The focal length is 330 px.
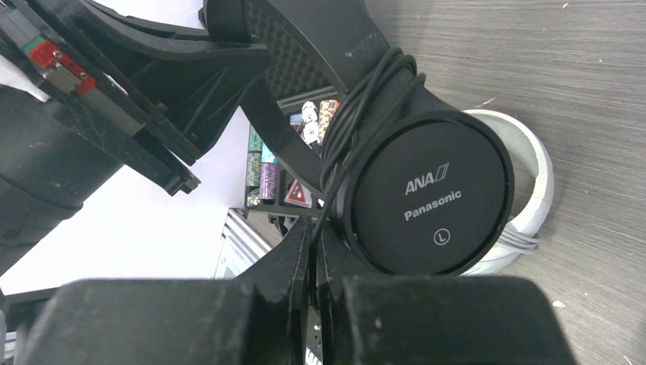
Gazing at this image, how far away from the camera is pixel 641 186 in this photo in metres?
0.303

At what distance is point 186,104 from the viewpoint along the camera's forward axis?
0.572ft

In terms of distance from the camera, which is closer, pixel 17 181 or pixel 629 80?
pixel 17 181

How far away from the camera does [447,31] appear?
0.454 metres

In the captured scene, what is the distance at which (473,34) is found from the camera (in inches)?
16.81

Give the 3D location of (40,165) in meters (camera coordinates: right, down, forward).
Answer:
(-0.110, -0.008, 0.129)

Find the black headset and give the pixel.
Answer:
(430, 201)

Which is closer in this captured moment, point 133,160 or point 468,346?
point 468,346

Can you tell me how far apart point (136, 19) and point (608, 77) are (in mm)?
414

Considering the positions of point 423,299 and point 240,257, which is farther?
point 240,257

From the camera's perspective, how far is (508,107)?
39.0cm

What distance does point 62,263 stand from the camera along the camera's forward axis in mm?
642

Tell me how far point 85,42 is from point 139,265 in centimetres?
75.2

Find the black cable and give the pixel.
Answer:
(358, 114)

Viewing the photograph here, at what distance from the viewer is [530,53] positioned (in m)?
0.377

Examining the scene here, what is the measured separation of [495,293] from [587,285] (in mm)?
395

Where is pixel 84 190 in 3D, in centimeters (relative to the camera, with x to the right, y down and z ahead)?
(-10.6, 0.2, 14.8)

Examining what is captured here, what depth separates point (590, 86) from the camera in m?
0.335

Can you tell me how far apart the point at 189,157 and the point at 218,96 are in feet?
0.127
